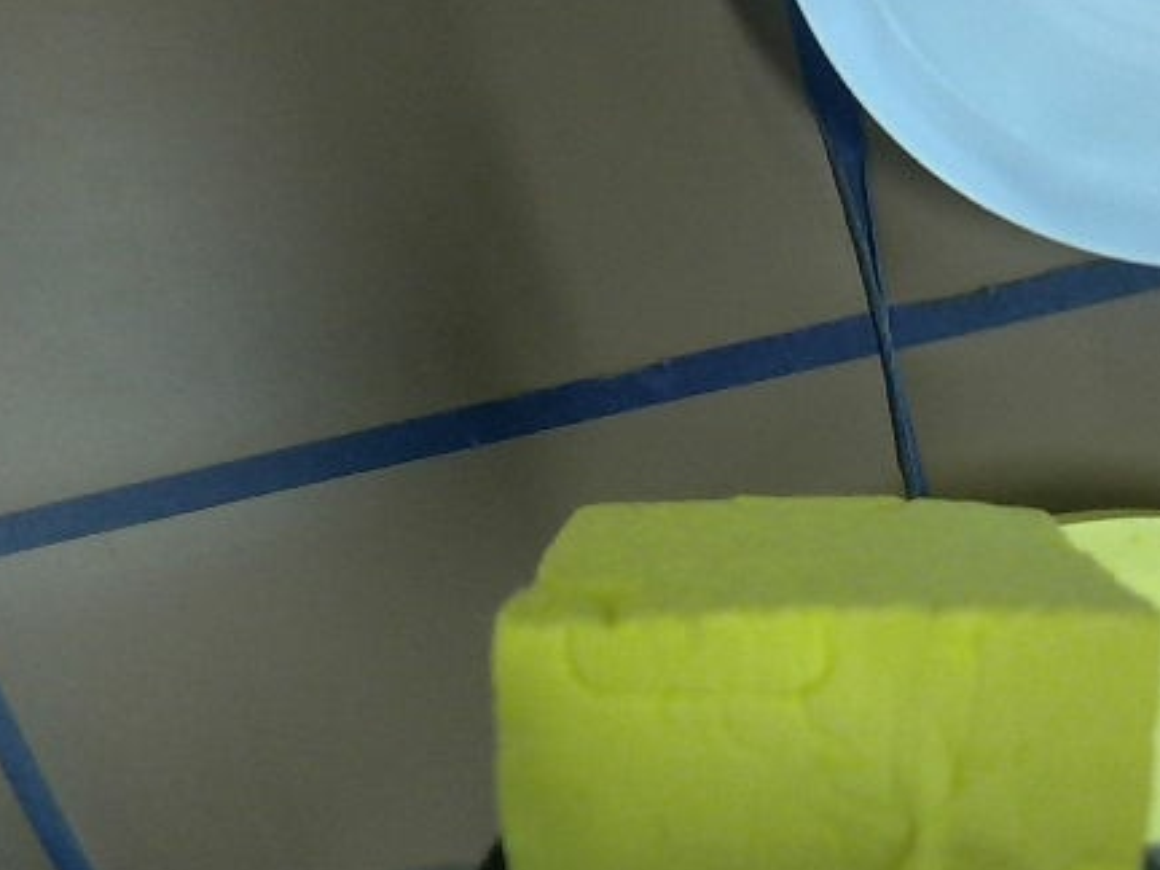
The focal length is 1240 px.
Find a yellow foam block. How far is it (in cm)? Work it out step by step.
Location: (833, 737)
Endpoints: (500, 738), (1150, 738)
Apparent span = 1150 − 500 = 650 px
Real span ≈ 5.8 cm
Depth = focal length × real span ÷ apparent span = 1240 × 5.8 ÷ 650 = 11.1 cm
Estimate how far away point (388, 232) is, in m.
0.266
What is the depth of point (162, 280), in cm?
26.9
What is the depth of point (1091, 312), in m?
0.273
